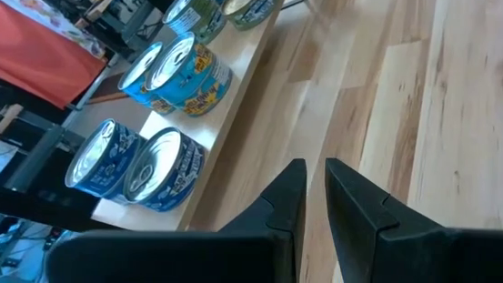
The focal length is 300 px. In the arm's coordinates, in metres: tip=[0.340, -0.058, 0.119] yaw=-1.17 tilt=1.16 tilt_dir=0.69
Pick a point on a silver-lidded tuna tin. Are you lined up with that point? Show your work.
Silver-lidded tuna tin: pixel (165, 170)
Where the gripper would land if lowered straight down: (417, 262)
Offset right in the picture ≈ -0.185 m
Offset up in the picture ≈ 0.090 m
Picture right, in the arm's axes = (cos(yaw), sin(yaw)) = (cos(-1.17), sin(-1.17)) = (0.390, -0.921)
Picture up, in the arm's axes = (-sin(yaw), cos(yaw)) = (0.921, 0.390)
Move = offset right × picture right + offset up × picture up = -0.185 × (0.390, -0.921) + 0.090 × (0.921, 0.390) = (0.011, 0.205) m
New position = tip + move = (0.340, -0.058) + (0.011, 0.205) = (0.351, 0.147) m
Distance to move = √(0.011² + 0.205²) = 0.205 m
Lined up (within 0.02 m)? 0.205 ≥ 0.02, so no
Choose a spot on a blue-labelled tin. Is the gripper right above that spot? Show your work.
Blue-labelled tin: pixel (105, 156)
Where the gripper would land if lowered straight down: (417, 262)
Offset right in the picture ≈ -0.265 m
Offset up in the picture ≈ 0.122 m
Picture right, in the arm's axes = (cos(yaw), sin(yaw)) = (cos(-1.17), sin(-1.17)) = (0.390, -0.921)
Picture up, in the arm's axes = (-sin(yaw), cos(yaw)) = (0.921, 0.390)
Move = offset right × picture right + offset up × picture up = -0.265 × (0.390, -0.921) + 0.122 × (0.921, 0.390) = (0.009, 0.292) m
New position = tip + move = (0.340, -0.058) + (0.009, 0.292) = (0.349, 0.234) m
Distance to move = √(0.009² + 0.292²) = 0.292 m
Lined up (within 0.02 m)? 0.292 ≥ 0.02, so no
